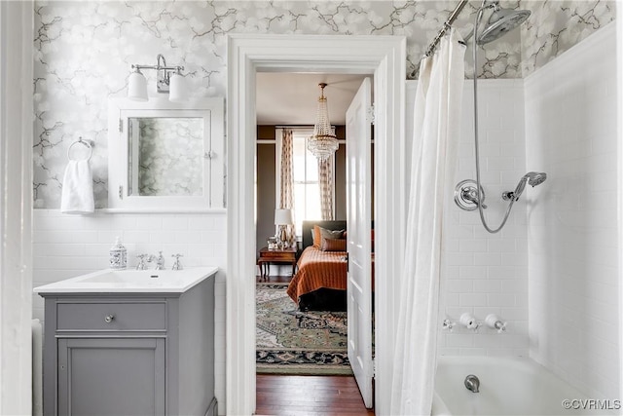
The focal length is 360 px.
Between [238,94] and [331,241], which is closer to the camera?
[238,94]

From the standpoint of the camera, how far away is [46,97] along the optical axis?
7.00 ft

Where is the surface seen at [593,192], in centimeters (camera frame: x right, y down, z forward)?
(122, -7, 158)

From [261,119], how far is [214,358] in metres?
4.92

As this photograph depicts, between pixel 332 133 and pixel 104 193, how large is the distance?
3.35 metres

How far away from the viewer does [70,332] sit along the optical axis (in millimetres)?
1618

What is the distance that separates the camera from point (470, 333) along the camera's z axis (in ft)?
6.90

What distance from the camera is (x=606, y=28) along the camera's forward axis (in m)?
1.52

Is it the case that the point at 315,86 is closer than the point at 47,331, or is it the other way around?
the point at 47,331

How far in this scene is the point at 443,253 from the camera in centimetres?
149

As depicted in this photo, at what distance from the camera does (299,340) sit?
135 inches

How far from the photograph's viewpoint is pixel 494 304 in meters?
2.10

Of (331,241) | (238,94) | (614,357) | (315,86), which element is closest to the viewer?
(614,357)

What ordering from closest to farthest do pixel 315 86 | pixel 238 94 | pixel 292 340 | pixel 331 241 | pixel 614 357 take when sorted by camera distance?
pixel 614 357
pixel 238 94
pixel 292 340
pixel 315 86
pixel 331 241

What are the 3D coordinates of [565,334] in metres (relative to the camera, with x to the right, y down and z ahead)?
(1.25, 0.62, 1.79)

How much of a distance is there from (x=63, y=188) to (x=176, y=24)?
1135mm

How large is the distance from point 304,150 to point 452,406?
5362 mm

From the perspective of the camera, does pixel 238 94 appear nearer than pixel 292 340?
Yes

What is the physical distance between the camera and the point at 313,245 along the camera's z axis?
20.0 feet

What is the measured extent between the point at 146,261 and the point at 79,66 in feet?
3.96

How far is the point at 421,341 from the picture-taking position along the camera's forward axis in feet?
4.95

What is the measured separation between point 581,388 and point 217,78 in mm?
2431

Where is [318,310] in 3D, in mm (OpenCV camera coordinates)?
(87, 1212, 4328)
